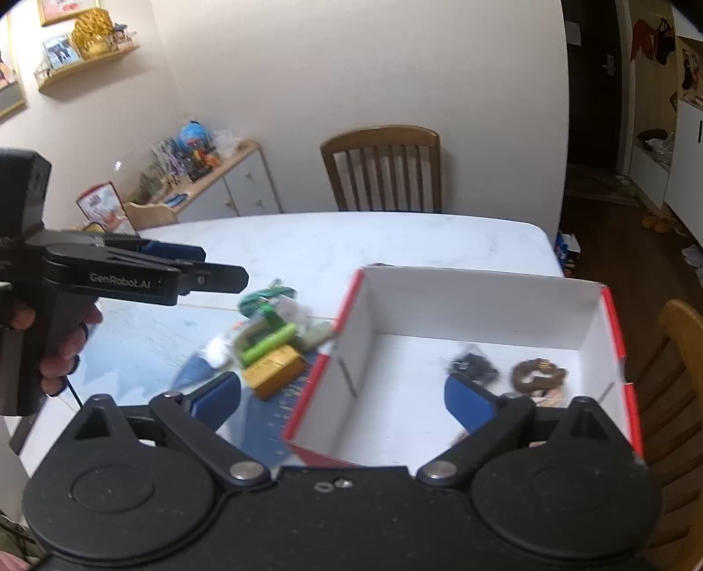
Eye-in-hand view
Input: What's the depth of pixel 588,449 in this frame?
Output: 5.6 centimeters
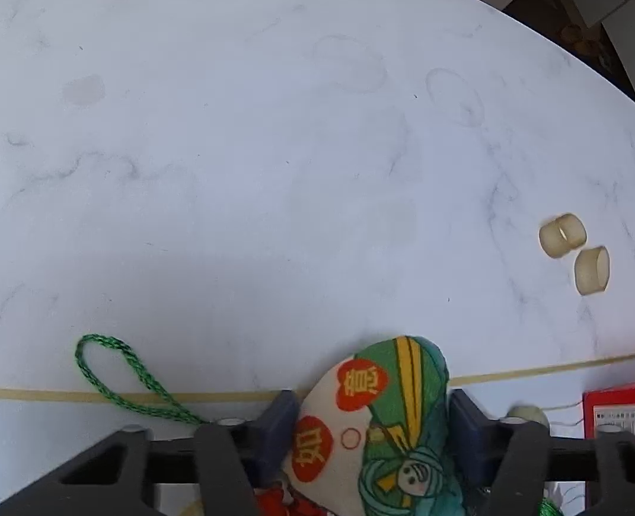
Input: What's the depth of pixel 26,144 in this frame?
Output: 15.1 centimeters
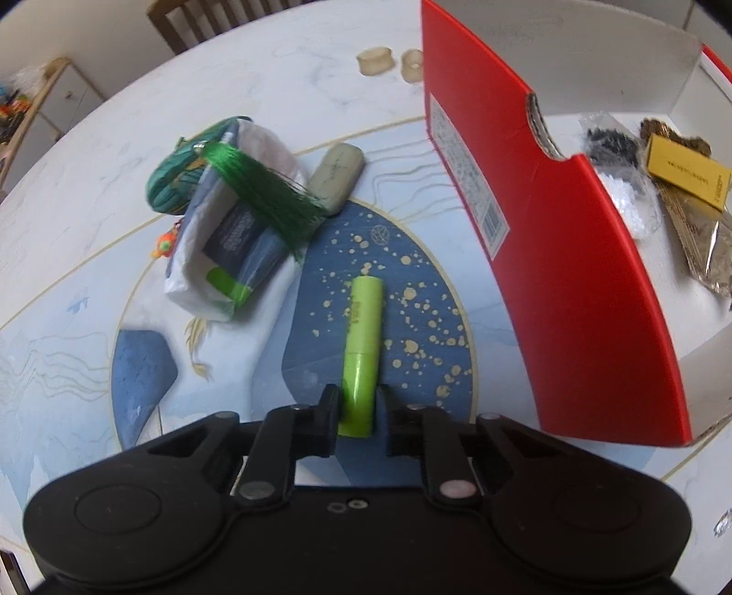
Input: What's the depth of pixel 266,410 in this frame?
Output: 17.4 centimeters
